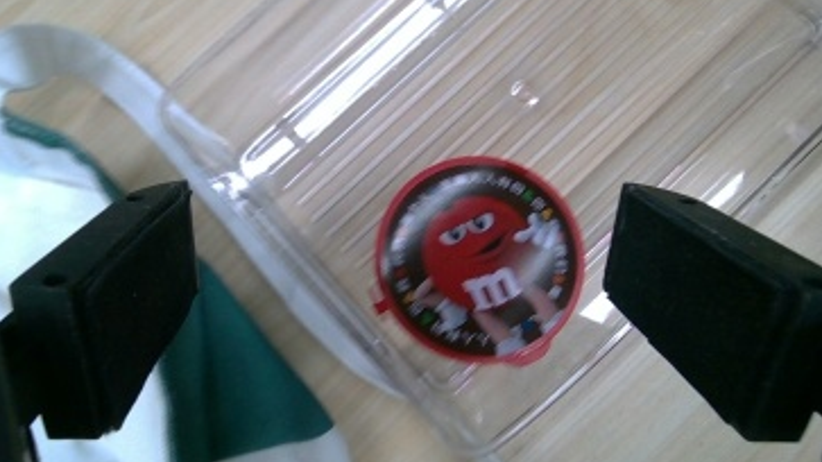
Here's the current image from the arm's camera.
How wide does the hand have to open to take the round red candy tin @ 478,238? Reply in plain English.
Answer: About 6.3 centimetres, judging by the image.
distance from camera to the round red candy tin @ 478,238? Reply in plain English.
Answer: Maybe 15.0 centimetres.
